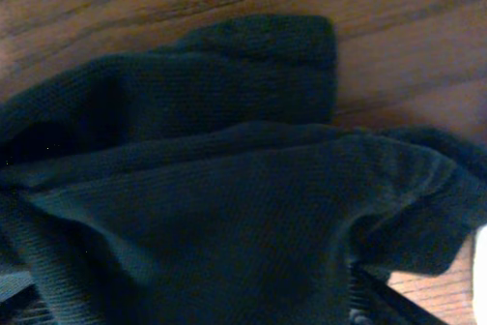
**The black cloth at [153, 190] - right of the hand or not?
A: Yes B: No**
B

